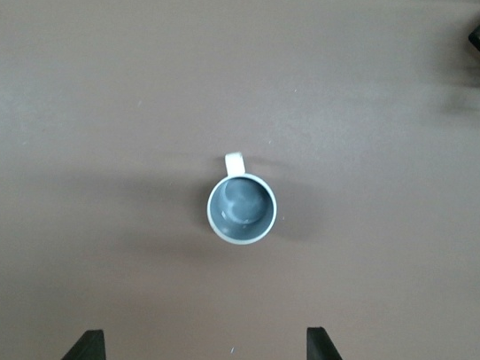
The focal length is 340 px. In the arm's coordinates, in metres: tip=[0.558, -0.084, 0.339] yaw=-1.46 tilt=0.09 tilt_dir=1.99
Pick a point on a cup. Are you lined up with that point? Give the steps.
Cup: at (242, 203)
Spot straight below the gripper: (241, 215)
Offset right in the image: about 0.002 m
Offset up in the image: about 0.018 m
Image right, in the arm's axes = (cos(yaw), sin(yaw)) = (cos(-1.46), sin(-1.46)) = (0.111, -0.994)
Image up, in the arm's axes = (-sin(yaw), cos(yaw)) = (0.994, 0.111)
Move = offset right * image right + offset up * image up = 0.002 * (0.111, -0.994) + 0.018 * (0.994, 0.111) = (0.018, 0.000) m
Target = tip + move = (0.558, -0.084) + (0.018, 0.000) = (0.576, -0.084) m
Length of the move = sqrt(0.018^2 + 0.000^2) = 0.018 m
Lined up (within 0.02 m)? 0.018 < 0.02, so yes
